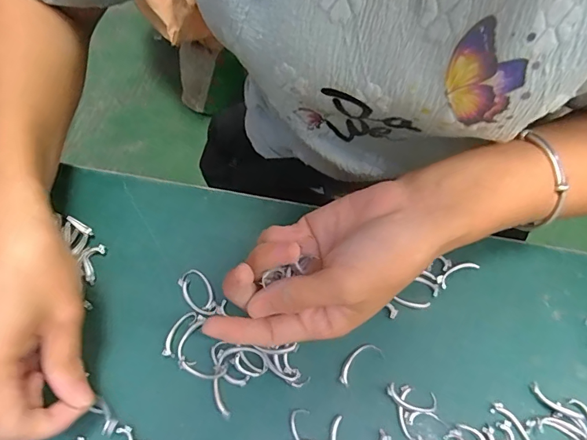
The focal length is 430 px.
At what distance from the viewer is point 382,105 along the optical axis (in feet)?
0.79

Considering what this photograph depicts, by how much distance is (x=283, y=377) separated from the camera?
0.862ft

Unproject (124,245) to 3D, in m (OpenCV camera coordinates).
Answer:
(-0.116, 0.018, 0.294)

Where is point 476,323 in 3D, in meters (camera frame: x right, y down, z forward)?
(0.120, 0.068, 0.281)

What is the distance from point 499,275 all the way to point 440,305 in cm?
4.8

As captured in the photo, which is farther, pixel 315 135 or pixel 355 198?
pixel 315 135

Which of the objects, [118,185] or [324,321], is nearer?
[324,321]

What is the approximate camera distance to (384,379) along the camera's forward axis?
26.8 centimetres

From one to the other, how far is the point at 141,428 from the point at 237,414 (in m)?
0.06

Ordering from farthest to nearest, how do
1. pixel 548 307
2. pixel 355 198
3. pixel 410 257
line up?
pixel 548 307 > pixel 355 198 > pixel 410 257

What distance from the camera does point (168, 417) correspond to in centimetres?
25.6

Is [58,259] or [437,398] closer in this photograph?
[58,259]

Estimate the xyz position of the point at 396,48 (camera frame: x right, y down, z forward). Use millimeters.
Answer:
(52, -87, 215)

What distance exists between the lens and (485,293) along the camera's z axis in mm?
288

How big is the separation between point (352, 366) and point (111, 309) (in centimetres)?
16.0

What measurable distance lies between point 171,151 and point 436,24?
0.99 m

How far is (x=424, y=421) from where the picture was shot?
259mm

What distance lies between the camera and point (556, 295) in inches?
11.38

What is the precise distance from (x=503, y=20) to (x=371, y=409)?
0.728 feet

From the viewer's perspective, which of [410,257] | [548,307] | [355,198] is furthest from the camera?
[548,307]

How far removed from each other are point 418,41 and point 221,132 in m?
0.42

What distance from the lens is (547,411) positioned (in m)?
0.26

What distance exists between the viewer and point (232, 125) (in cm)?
59.5
